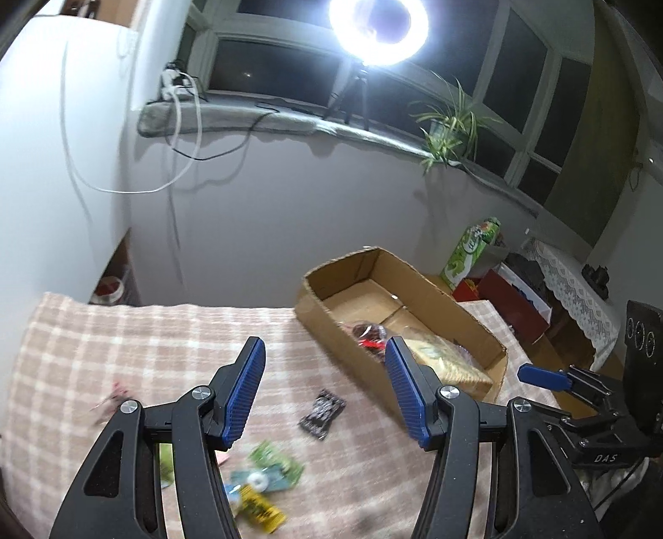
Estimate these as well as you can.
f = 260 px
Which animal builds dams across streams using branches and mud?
The beaver
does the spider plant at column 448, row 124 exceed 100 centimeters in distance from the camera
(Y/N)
N
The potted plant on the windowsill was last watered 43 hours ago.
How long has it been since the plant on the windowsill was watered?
It was last watered 43 hours ago.
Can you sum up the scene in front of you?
My two black grippers with blue pads are over a checked cloth scattered with small wrapped items and an open cardboard box, with a glowing ring light and a plant by the windows behind.
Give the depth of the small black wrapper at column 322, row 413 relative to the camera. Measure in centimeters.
22.1
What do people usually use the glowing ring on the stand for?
Lighting for photos or videos
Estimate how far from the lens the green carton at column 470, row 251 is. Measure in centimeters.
86.0
